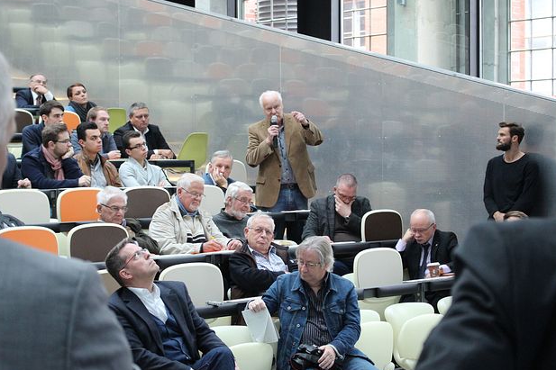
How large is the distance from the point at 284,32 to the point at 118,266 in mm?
5532

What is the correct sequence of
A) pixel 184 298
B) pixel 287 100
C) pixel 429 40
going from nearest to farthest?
pixel 184 298, pixel 287 100, pixel 429 40

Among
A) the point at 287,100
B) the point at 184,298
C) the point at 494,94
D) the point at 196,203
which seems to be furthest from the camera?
the point at 287,100

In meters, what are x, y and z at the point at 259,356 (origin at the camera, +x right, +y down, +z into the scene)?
(-0.09, 0.83, 4.56)

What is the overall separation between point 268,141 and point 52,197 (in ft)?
5.74

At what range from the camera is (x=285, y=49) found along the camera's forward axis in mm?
9386

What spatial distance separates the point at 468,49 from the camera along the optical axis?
11.2 metres

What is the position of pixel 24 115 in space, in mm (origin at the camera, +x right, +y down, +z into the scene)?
(-2538, -695, 9383)

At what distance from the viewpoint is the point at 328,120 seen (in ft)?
29.0

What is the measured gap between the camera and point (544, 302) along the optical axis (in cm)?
93

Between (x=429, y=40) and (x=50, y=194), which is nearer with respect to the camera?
(x=50, y=194)

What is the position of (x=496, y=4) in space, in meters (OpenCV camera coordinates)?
(2.58, -2.13, 11.13)

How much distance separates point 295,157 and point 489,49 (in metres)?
4.49

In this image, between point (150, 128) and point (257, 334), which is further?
point (150, 128)

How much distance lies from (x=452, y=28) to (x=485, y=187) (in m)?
4.27

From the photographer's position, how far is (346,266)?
6.48 m

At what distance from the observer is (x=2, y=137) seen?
1015mm

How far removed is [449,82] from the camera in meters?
8.08

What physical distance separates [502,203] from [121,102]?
575 cm

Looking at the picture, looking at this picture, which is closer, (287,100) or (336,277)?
(336,277)

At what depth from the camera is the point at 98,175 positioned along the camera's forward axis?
766 cm

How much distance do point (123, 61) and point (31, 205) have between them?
17.5ft

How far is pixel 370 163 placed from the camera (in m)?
8.53
